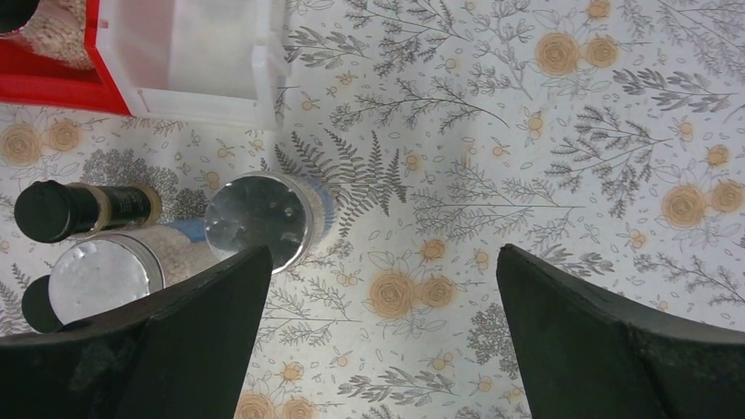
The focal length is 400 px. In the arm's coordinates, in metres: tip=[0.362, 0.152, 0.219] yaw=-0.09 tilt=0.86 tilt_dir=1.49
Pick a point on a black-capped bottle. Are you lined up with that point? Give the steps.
Black-capped bottle: pixel (61, 210)
Where the gripper would land, going straight down: (386, 218)
Gap right in the picture: about -0.212 m
Gap up in the picture: about 0.012 m
Picture right, in the arm's axes = (cos(yaw), sin(yaw)) = (cos(-0.09), sin(-0.09)) = (0.996, -0.090)
Picture up, in the arm's axes = (-sin(yaw), cos(yaw)) = (0.090, 0.996)
Move = gap right * picture right + gap up * picture up = -0.212 * (0.996, -0.090) + 0.012 * (0.090, 0.996) = (-0.210, 0.031) m
Goal = tip + move = (0.362, 0.152) + (-0.210, 0.031) = (0.152, 0.183) m
Distance to move = sqrt((-0.210)^2 + 0.031^2) = 0.212 m
Lined up (within 0.02 m)? 0.212 >= 0.02, so no
